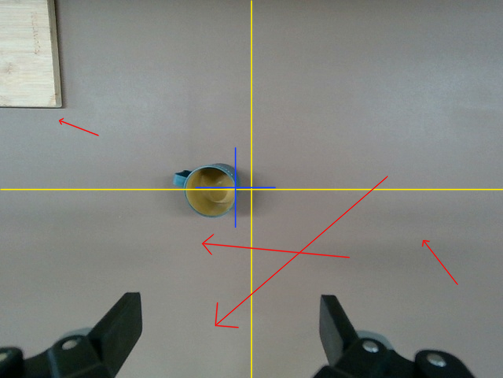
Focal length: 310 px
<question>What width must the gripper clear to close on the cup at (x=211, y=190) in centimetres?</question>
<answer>It measures about 8.8 centimetres.</answer>
